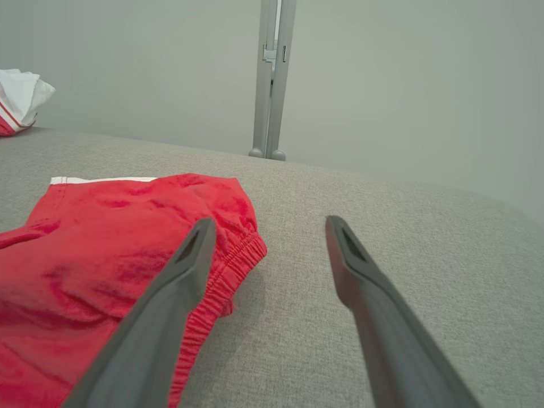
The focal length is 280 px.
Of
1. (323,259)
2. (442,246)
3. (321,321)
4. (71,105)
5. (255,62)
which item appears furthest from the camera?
(71,105)

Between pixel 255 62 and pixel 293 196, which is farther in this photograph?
pixel 255 62

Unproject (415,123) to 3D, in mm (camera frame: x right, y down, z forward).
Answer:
(342, -193, 678)

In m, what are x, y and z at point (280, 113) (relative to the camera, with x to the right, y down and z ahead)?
(0.021, -0.226, 0.692)

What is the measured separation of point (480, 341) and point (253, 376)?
0.167 metres

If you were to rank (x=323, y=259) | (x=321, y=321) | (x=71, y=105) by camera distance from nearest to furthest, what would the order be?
(x=321, y=321) → (x=323, y=259) → (x=71, y=105)

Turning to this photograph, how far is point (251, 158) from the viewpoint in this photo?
1.376 feet

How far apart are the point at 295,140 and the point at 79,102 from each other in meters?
0.584

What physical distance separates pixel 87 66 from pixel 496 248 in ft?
2.889

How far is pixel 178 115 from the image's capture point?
0.709m

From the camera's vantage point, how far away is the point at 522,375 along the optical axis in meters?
0.188

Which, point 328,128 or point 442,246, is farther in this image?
point 328,128

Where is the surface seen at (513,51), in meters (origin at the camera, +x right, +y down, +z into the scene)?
(0.509, -0.322, 0.587)

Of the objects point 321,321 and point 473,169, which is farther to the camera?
point 473,169

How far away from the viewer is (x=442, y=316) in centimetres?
22.0

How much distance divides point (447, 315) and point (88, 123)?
880 mm

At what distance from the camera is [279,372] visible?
0.561 feet

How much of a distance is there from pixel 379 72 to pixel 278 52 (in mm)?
233

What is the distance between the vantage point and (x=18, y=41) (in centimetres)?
64.0

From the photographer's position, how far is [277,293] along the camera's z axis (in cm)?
21.6

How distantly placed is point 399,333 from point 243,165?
13.63 inches

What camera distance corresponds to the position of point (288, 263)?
9.56 inches

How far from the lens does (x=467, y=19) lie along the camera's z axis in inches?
22.39
